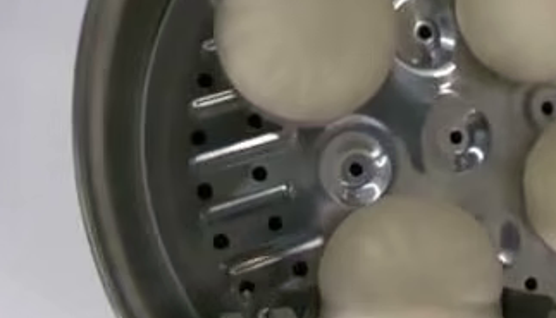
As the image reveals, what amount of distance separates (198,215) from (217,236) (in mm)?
13

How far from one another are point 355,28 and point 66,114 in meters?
0.250

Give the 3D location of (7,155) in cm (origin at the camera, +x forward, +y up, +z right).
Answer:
(39.9, 0.2, -17.0)

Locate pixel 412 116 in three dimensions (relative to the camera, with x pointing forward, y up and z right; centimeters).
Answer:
(25.7, 2.0, 6.3)

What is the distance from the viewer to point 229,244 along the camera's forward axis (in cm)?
25.2

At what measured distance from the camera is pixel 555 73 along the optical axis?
0.236 m

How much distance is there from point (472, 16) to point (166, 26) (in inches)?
5.14

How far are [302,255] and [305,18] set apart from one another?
4.06 inches

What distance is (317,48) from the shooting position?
0.700 ft

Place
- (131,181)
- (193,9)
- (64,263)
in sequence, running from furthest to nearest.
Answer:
(64,263) → (193,9) → (131,181)

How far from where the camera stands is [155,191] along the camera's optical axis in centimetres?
23.8

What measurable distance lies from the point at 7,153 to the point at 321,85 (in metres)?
0.262

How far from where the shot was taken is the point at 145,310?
18.2 cm

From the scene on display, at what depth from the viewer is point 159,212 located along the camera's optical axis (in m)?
0.238

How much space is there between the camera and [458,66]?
0.846ft

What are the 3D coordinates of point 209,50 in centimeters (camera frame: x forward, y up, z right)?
(25.4, 4.7, -2.8)

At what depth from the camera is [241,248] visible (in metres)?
0.252

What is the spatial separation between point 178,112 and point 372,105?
3.34 inches

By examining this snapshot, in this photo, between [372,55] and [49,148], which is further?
[49,148]

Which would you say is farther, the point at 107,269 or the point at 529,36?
the point at 529,36

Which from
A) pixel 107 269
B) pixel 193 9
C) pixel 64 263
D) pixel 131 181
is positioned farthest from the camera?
pixel 64 263

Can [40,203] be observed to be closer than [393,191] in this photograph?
No

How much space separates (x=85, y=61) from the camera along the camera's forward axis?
7.39 inches
